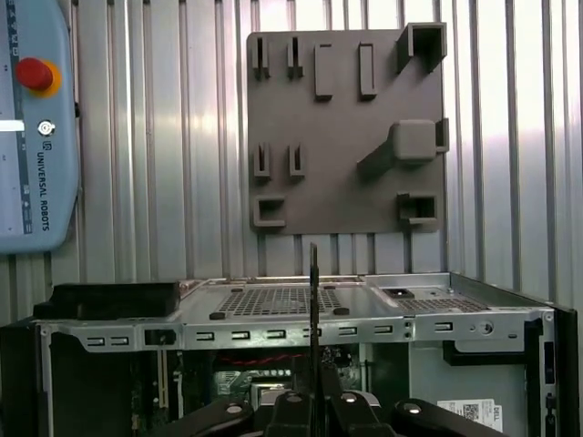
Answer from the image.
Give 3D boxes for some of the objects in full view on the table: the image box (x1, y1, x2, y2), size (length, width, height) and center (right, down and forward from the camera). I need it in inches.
gray plastic fixture board: [247, 23, 448, 234]; [8.4, 8.2, 5.7]; [2.3, -3.7, 12.6] in

